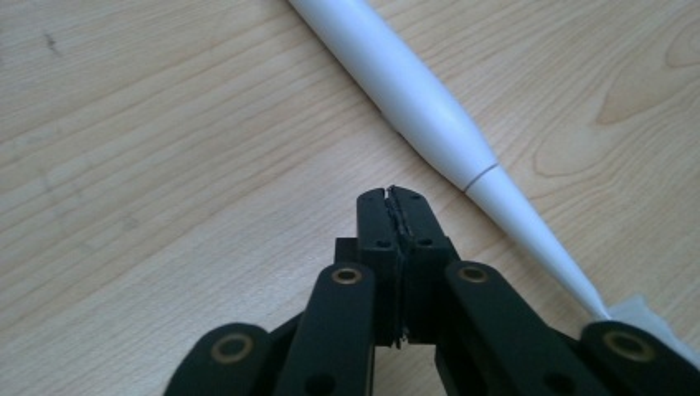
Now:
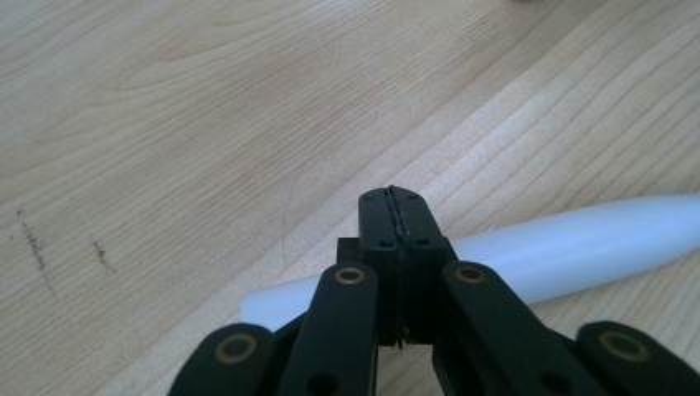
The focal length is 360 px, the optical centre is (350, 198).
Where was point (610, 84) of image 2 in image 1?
out of view
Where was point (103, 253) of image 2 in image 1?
[53, 43]
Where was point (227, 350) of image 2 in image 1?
on the gripper
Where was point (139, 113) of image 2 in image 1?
out of view
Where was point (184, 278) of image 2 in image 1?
[120, 66]
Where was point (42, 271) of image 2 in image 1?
out of view
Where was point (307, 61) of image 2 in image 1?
out of view
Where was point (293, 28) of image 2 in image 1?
out of view
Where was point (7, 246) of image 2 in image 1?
out of view
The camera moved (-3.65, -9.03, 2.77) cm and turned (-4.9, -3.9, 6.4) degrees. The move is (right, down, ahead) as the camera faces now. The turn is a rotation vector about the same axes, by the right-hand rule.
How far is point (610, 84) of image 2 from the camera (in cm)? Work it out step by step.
Match in image 1: out of view, so can't triangulate
Depth ~ 14.7 cm
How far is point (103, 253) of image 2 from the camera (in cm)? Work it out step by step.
Match in image 1: (53, 43)
Lens distortion: small
With the camera's turn undone = (53, 43) rotated by (4.9, 3.9, -6.4) degrees = (66, 48)
Shift in y = 48 - 253 = -205 px
Pixels from centre = 48 - 198 = -150 px
Depth = (focal length * move down - pixels from centre * move ahead) / shift = (360 * (-9.03) - (-150) * 2.77) / (-205) = (-3250.8 - (-415.5)) / (-205) = -2835.3 / (-205) = 13.8 cm
